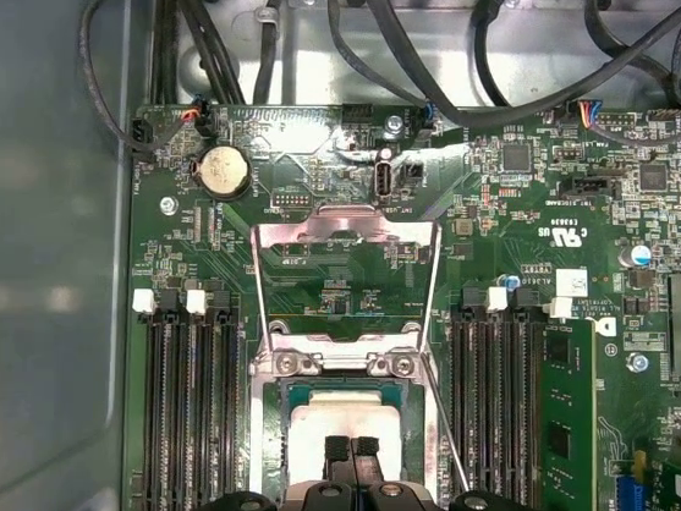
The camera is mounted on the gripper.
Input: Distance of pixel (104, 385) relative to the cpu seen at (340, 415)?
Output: 92 mm
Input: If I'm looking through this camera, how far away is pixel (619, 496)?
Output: 195 mm
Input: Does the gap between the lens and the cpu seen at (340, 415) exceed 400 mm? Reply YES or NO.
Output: NO
